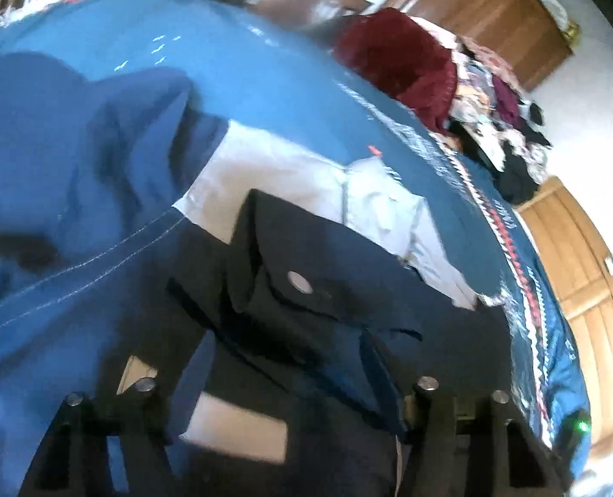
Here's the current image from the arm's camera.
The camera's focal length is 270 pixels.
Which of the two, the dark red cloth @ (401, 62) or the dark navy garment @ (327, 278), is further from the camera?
the dark red cloth
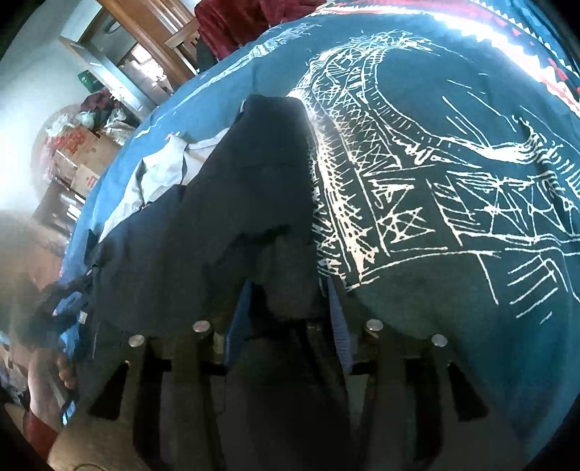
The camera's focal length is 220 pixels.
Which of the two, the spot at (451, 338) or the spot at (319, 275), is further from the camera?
the spot at (319, 275)
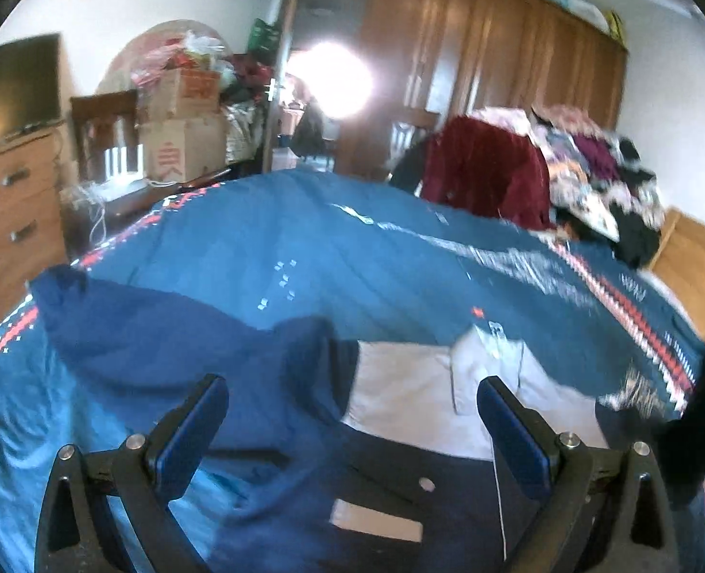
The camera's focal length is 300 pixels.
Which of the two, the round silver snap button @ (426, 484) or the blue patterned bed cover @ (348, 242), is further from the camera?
the blue patterned bed cover
